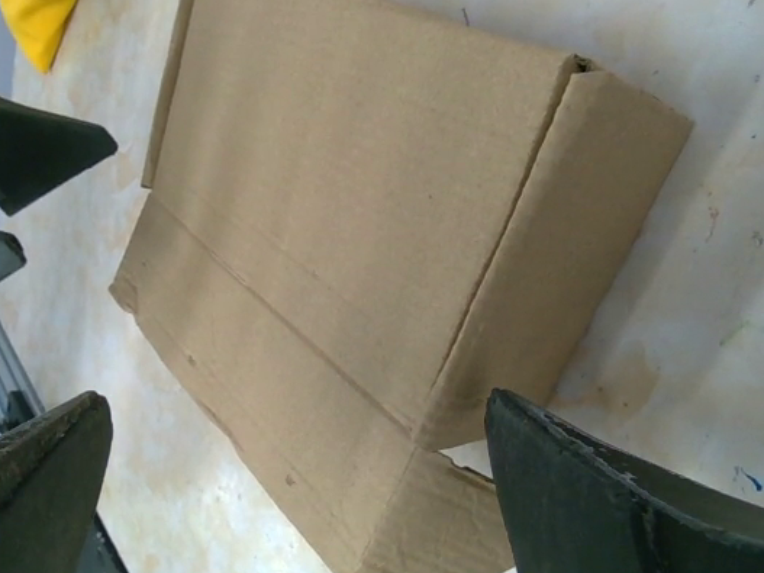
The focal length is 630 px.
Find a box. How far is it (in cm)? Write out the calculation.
Pixel: (406, 171)
Edges: (303, 533), (447, 21)
Span in pixels = √((447 - 303)² + (533 - 21)²) = 532 px
True span ≈ 14.1 cm
Distance = focal length · true span / span in pixels = 630 · 14.1 / 532 = 16.7 cm
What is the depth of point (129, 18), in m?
0.410
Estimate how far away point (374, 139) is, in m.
0.162
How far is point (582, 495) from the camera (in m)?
0.098
